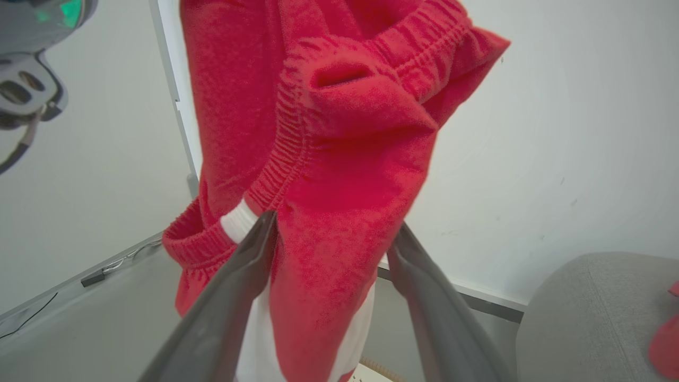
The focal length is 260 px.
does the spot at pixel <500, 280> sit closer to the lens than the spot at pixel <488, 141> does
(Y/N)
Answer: N
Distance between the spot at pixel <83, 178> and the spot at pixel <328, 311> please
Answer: Roughly 954 mm in a straight line.
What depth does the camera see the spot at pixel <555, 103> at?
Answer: Roughly 433 mm from the viewpoint.
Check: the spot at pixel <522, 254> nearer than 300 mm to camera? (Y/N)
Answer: N
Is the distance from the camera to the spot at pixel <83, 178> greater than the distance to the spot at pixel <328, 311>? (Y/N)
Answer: Y
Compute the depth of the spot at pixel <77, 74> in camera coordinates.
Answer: 626 mm or so.
